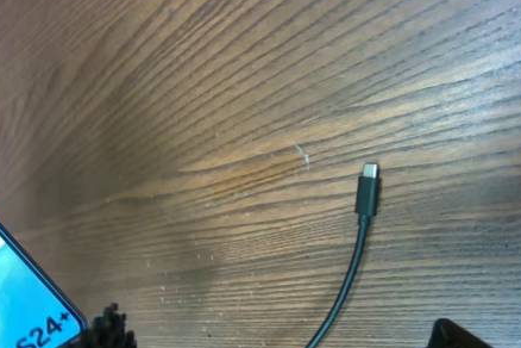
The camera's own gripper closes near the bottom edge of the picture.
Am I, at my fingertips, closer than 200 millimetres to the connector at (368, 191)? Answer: yes
